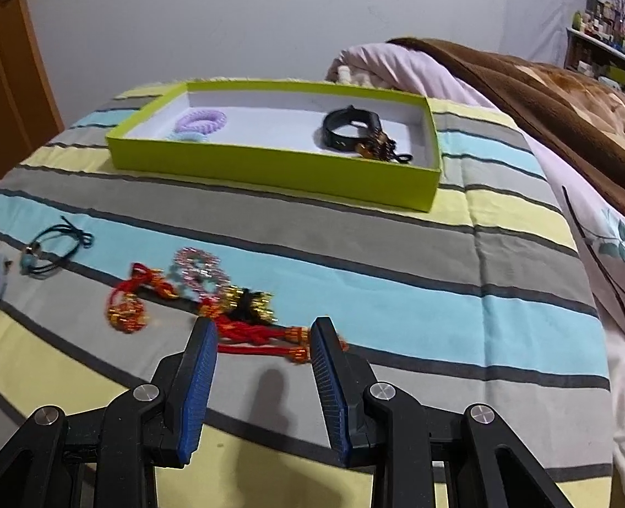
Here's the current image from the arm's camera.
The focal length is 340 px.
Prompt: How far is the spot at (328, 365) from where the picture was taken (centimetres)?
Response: It's about 9 cm away.

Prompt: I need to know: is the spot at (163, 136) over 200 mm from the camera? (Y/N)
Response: Y

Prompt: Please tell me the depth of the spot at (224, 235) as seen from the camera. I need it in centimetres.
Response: Close to 21 cm.

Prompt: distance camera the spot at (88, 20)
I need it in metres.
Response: Somewhere near 0.82 m.

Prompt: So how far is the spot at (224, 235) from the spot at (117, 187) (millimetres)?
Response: Looks like 126 mm.

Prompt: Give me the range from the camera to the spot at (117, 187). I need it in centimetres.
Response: Its depth is about 25 cm.

